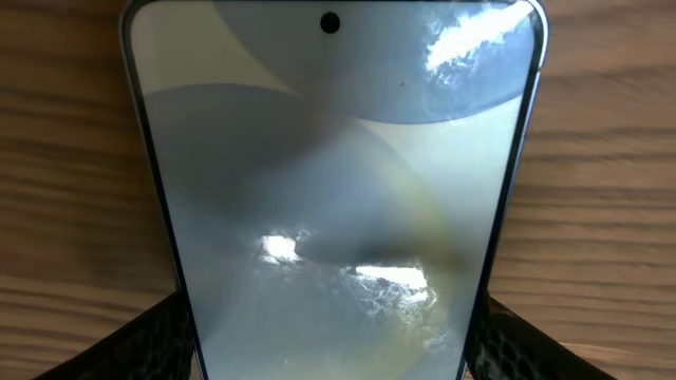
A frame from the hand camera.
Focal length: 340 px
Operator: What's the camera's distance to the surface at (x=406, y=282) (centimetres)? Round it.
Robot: 8 centimetres
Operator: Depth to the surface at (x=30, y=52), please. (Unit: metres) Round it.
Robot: 0.07 metres
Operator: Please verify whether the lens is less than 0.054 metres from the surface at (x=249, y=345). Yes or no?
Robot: No
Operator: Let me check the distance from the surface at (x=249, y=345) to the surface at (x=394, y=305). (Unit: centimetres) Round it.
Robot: 4 centimetres
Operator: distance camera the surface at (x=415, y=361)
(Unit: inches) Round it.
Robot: 3 inches
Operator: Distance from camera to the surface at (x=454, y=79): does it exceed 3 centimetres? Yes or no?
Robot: Yes
